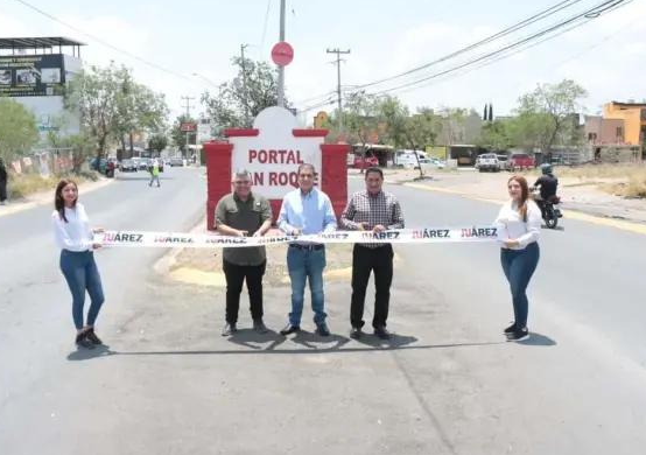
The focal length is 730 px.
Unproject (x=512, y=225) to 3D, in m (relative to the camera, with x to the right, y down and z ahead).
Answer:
(1.83, -0.02, 7.06)

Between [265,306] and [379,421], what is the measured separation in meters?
3.84

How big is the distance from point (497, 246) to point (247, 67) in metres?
10.5

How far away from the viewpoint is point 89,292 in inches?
271

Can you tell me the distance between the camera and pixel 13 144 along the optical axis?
3038 cm

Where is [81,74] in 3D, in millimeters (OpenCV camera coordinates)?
(-17826, -11296, 53723)

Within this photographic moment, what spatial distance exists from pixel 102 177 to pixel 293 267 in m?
47.2

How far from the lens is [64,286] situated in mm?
10033

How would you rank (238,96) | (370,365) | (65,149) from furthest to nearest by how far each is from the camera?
(65,149) > (238,96) > (370,365)

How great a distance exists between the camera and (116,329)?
7583 millimetres

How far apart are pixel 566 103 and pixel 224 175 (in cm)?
6082

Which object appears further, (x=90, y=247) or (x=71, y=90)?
(x=71, y=90)

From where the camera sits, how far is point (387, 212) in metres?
7.12

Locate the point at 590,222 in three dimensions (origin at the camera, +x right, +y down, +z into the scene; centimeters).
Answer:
(738, -14, 2019)

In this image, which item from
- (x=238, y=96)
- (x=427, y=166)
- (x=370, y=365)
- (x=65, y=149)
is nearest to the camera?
(x=370, y=365)

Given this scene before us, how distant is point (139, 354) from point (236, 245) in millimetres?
1359

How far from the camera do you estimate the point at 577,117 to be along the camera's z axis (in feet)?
238

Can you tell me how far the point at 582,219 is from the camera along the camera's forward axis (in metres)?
21.1

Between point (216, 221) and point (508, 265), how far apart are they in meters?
2.94

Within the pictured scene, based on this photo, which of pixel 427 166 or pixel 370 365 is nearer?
pixel 370 365

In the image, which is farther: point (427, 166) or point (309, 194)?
point (427, 166)

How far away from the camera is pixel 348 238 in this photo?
7.02m

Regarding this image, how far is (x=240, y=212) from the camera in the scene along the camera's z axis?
727cm
